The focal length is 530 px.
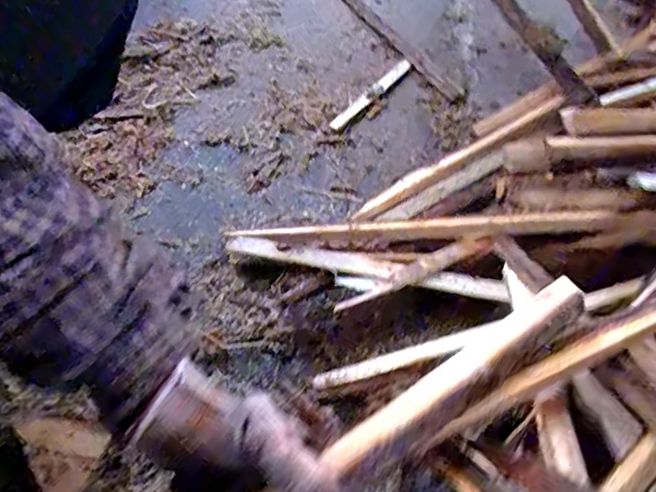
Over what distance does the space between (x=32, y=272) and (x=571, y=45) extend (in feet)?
2.772

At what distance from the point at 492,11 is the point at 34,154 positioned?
782mm

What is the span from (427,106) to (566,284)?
47.8cm

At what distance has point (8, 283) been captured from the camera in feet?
0.917

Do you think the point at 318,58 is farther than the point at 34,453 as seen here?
Yes

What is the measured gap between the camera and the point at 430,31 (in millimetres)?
899

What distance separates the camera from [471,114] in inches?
29.45

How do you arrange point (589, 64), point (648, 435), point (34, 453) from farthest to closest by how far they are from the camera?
point (589, 64) → point (34, 453) → point (648, 435)

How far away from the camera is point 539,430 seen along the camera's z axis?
360mm

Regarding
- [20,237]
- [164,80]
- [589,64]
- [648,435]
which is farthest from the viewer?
[589,64]

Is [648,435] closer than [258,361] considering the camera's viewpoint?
Yes

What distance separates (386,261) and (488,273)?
9.9 cm

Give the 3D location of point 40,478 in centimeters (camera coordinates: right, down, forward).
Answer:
(-22.1, 17.9, 40.7)

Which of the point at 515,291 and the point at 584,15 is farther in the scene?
the point at 584,15

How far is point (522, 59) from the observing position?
80.0 centimetres

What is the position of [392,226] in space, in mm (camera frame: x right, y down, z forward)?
(66, -20, 542)

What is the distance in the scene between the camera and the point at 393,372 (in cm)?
48.0

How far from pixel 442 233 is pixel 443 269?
37 millimetres

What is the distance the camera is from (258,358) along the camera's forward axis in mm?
505

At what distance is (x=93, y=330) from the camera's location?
302 millimetres

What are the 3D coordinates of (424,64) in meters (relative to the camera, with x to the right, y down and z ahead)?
(0.152, -0.284, 0.827)

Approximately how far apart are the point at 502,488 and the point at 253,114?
0.556 metres

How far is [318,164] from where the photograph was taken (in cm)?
68.2
